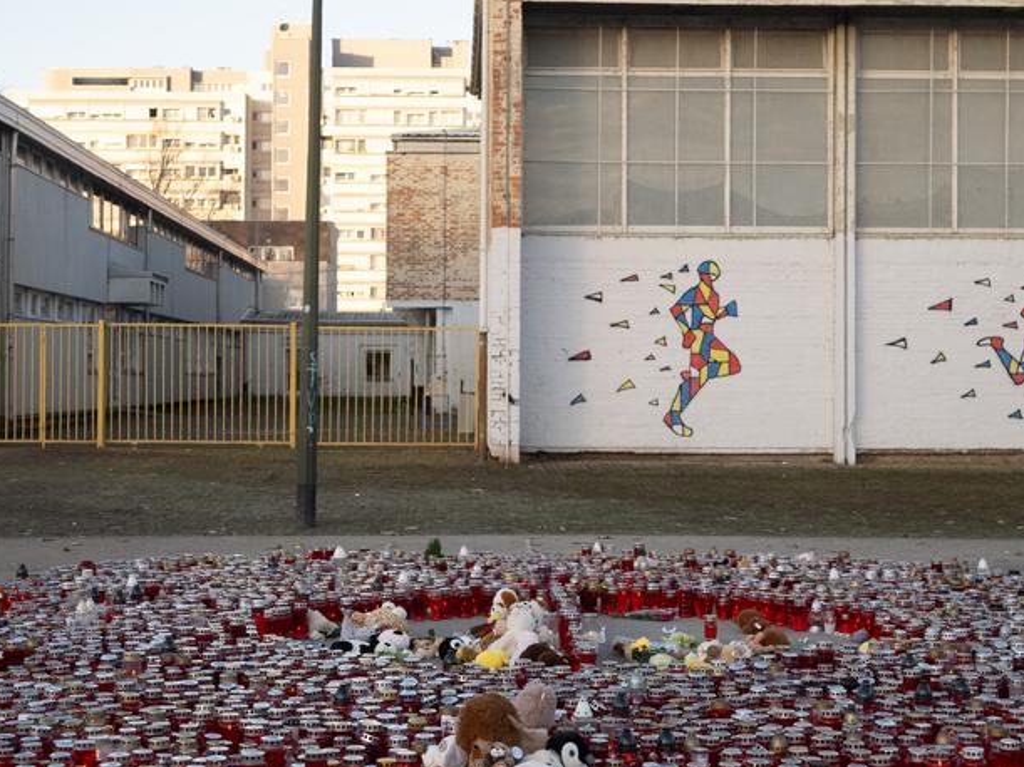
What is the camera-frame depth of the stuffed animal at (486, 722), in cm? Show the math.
Opposite edges: (454, 733), (525, 733)
Real size parallel to the image plane ≈ 27.8 cm
Size in the image = 525 − 454 = 71 px
Focal length ≈ 1580 px
Distance = focal length × real size ÷ size in the image = 1580 × 27.8 ÷ 71 = 618.6 cm
